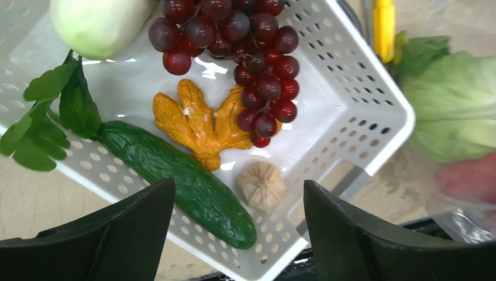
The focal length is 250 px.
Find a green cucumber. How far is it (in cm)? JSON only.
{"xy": [207, 201], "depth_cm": 21.9}
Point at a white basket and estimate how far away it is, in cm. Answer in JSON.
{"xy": [352, 126], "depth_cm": 26.0}
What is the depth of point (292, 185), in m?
0.270
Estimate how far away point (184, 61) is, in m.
0.180
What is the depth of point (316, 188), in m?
0.122
